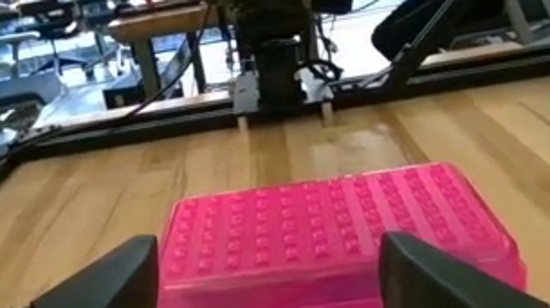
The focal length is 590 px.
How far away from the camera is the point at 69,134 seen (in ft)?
2.669

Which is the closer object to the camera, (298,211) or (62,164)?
(298,211)

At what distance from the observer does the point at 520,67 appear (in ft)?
2.494

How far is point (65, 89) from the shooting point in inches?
133.10

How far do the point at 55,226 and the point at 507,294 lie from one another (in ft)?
1.805

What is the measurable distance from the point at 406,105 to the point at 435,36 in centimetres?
9.0

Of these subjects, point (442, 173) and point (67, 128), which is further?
point (67, 128)

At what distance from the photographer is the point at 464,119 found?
2.194ft

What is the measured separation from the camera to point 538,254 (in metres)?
0.412

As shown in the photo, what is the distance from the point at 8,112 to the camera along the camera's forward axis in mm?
3177

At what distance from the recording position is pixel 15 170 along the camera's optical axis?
74.3 cm

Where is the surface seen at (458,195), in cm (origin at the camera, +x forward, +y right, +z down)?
(36.7, 11.1, 2.5)

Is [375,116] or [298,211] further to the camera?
[375,116]

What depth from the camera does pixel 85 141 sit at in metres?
0.774

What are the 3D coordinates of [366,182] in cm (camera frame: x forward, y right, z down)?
(40.3, 6.1, 2.0)

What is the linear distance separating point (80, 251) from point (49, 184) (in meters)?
0.202

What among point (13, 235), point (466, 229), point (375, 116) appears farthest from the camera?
point (375, 116)

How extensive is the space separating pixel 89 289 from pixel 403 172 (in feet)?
1.171

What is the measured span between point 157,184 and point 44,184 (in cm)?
16.1

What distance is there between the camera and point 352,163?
60.2 centimetres

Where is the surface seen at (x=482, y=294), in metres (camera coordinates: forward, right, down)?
(0.081, 0.028, 0.019)

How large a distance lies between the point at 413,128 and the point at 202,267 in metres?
0.394

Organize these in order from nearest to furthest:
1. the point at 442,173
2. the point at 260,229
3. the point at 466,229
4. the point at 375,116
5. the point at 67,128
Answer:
the point at 466,229 → the point at 260,229 → the point at 442,173 → the point at 375,116 → the point at 67,128
